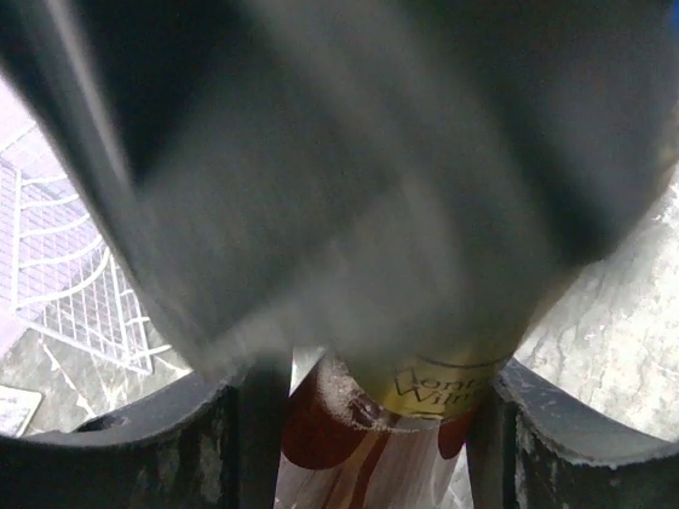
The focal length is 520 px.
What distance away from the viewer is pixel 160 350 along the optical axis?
1.582ft

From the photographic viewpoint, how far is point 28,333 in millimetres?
609

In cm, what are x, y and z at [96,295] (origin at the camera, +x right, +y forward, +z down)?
(-24.1, 55.3, 4.2)

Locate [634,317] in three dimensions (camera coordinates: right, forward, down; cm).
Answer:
(17.9, 29.6, 3.8)

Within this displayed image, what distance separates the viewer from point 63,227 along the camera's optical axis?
529 millimetres

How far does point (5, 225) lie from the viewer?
47.7cm

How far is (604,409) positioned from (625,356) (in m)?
0.034

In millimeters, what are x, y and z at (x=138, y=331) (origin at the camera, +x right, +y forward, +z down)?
(-185, 511, 73)

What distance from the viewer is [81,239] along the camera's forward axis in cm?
53.9

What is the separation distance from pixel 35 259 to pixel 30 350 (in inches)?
6.07

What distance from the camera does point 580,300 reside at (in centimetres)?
31.8

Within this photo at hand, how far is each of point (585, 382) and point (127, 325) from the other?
41.1 cm

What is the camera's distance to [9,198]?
19.56 inches

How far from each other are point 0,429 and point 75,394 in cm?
8.8

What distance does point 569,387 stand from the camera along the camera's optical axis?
294 millimetres

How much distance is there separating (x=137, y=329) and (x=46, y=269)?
93mm

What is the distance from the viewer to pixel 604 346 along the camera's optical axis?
29.7 centimetres
